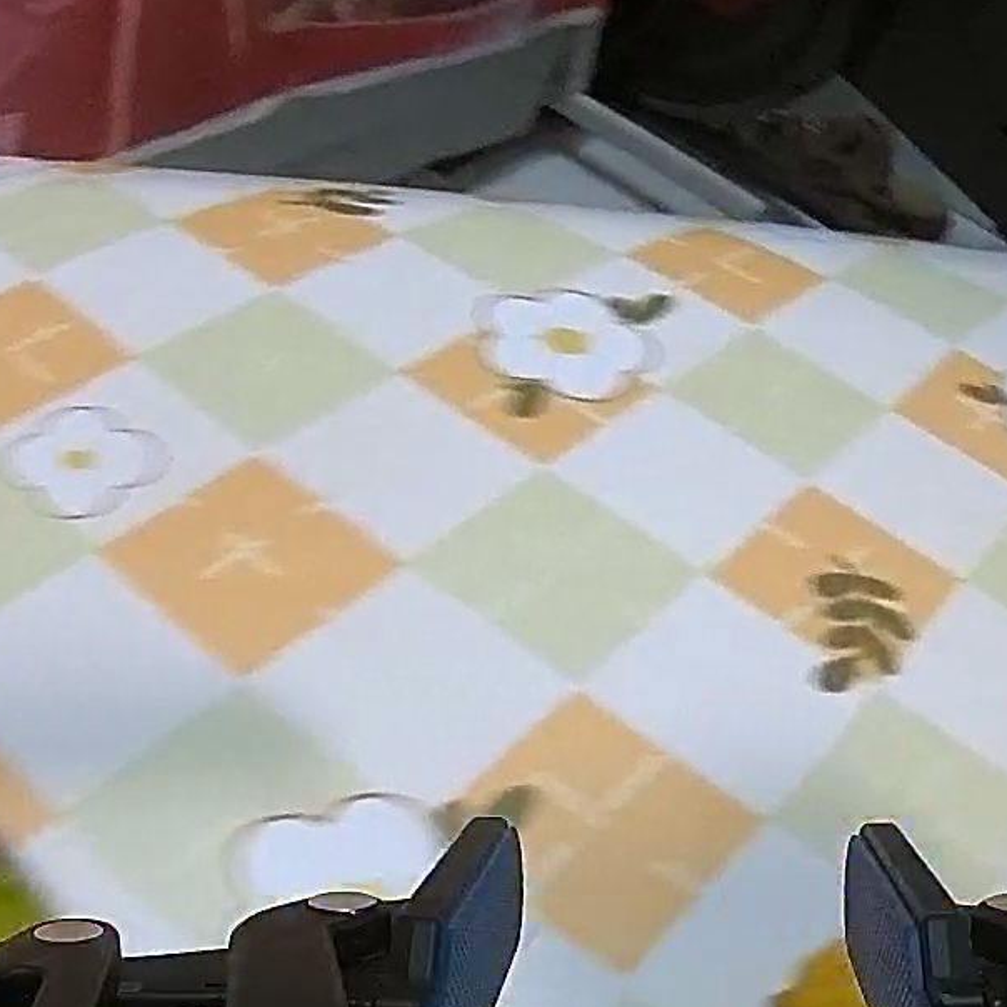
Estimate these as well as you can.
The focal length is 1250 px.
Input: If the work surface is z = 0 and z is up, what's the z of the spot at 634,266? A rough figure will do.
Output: around 0.00 m
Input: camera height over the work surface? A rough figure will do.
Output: around 0.24 m
